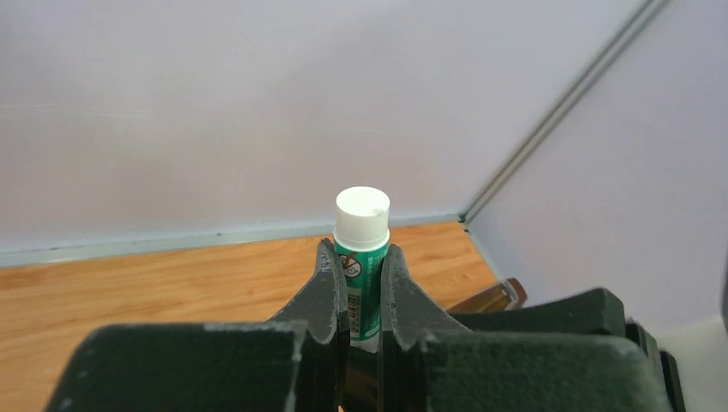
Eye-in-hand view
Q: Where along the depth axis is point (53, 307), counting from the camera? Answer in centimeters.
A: Roughly 47.9 cm from the viewpoint.
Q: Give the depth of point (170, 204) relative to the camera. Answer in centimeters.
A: I'd say 56.8 cm.
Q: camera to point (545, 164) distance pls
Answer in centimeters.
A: I'd say 81.9 cm.
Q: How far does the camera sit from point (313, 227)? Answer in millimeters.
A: 758 mm, roughly.
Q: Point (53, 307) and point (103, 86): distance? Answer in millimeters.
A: Looks like 300 mm.
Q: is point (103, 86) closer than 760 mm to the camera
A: yes
